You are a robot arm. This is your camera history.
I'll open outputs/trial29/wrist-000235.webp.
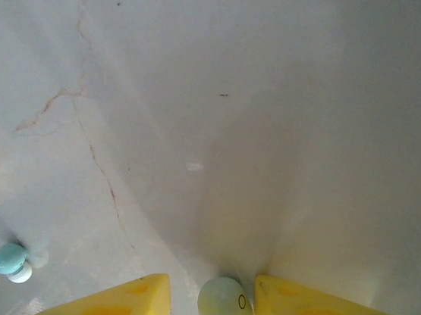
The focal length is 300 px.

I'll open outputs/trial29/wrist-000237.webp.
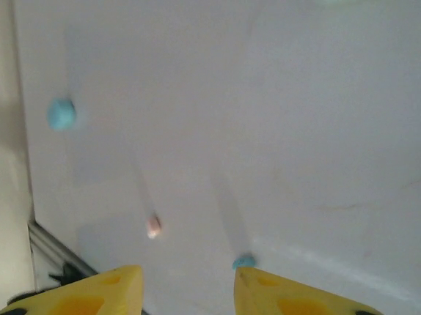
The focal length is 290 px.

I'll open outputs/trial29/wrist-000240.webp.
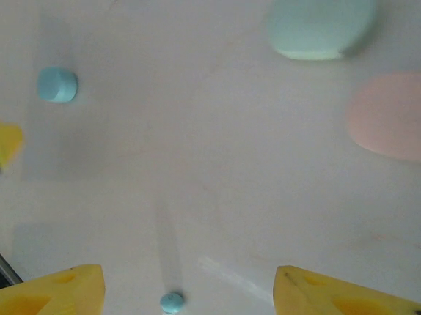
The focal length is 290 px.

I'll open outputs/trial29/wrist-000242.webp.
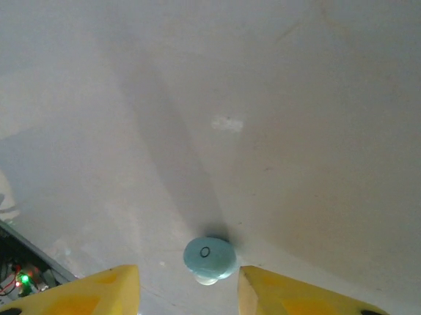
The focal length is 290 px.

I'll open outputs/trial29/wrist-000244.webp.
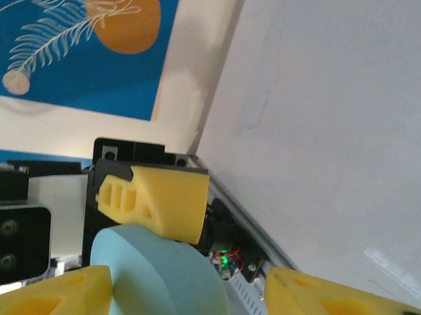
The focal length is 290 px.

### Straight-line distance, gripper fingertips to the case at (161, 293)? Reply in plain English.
0.015 metres from the fingertips.

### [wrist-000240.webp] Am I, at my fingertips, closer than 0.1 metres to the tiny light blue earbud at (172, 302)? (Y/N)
N

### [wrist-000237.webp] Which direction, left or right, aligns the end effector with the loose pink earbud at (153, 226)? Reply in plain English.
Looks like left.

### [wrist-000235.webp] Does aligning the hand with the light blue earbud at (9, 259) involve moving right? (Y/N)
N

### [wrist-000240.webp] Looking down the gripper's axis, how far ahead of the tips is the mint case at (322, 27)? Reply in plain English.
The mint case at (322, 27) is 0.110 metres ahead.

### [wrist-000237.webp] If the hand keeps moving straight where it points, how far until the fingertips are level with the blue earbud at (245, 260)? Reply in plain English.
That'd be 0.132 metres.

